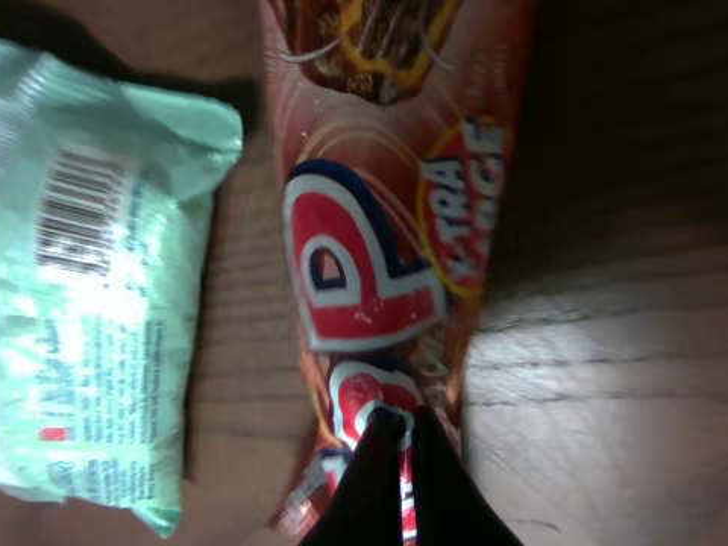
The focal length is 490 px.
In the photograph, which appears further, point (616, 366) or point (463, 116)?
point (616, 366)

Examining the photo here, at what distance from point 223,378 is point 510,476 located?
80 mm

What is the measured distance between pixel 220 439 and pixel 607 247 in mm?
119

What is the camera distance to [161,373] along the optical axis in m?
0.122

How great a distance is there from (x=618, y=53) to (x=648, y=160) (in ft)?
0.062

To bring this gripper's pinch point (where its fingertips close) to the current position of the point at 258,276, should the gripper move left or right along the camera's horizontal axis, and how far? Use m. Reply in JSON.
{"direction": "left", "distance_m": 0.031}

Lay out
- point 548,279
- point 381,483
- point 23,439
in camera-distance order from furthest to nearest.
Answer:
point 23,439 > point 548,279 > point 381,483

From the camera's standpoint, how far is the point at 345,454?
92mm

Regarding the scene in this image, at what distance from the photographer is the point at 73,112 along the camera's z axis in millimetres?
102

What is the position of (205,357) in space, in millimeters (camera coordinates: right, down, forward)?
(-43, 23, 137)

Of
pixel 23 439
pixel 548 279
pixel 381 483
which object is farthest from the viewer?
pixel 23 439

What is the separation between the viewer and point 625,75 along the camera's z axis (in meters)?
0.080

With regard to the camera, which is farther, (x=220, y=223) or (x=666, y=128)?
(x=220, y=223)

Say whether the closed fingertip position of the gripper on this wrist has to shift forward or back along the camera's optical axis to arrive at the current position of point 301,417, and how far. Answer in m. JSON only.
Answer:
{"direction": "forward", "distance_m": 0.040}

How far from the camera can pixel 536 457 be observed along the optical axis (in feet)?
0.382

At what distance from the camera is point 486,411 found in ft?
0.379

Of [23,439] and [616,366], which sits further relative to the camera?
[23,439]

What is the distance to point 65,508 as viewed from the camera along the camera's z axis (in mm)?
191

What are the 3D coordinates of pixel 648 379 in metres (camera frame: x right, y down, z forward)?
(0.060, 0.023, 0.100)

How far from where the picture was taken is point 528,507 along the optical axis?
0.123 metres

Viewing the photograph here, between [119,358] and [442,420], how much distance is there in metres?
0.075

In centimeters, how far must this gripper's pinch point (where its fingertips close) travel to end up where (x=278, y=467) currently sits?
6.4

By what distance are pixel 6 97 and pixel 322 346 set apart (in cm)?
8.0

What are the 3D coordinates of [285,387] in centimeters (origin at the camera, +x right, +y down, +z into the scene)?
(-2.0, 3.0, 13.2)

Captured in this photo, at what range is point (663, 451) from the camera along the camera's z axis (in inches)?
4.14

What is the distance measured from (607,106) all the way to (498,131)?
0.024 m

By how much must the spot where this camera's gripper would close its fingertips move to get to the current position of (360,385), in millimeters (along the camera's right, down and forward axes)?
(-6, -15, -10)
